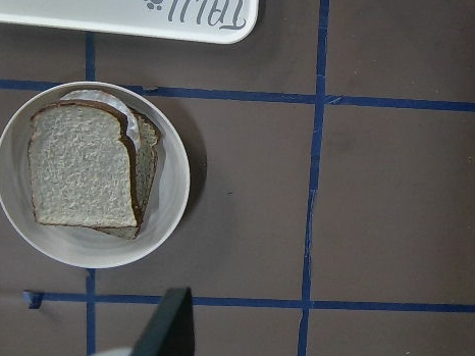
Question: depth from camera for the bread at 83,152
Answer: Approx. 46.4 cm.

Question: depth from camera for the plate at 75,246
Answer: Approx. 51.1 cm.

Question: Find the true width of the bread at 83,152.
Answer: Approx. 10.6 cm.

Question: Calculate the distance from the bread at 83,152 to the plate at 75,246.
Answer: Approx. 11.8 cm.

